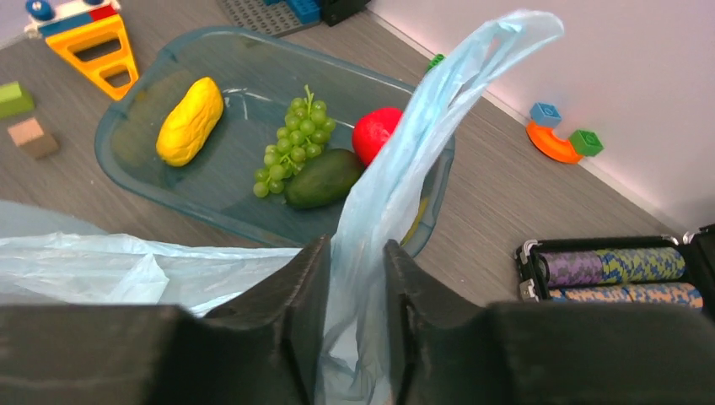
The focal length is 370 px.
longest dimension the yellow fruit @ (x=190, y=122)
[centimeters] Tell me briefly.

Physically, the yellow fruit @ (x=190, y=122) is about 11.8cm in length.

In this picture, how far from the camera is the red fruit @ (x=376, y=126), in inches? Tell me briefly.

The red fruit @ (x=376, y=126) is at a depth of 16.9in.

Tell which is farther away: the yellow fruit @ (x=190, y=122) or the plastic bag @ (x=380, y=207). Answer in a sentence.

Between the yellow fruit @ (x=190, y=122) and the plastic bag @ (x=380, y=207), the object deeper in the scene is the yellow fruit.

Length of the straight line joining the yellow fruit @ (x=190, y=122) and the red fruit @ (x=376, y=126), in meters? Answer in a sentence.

As the crow flies, the yellow fruit @ (x=190, y=122) to the red fruit @ (x=376, y=126) is 0.224m.

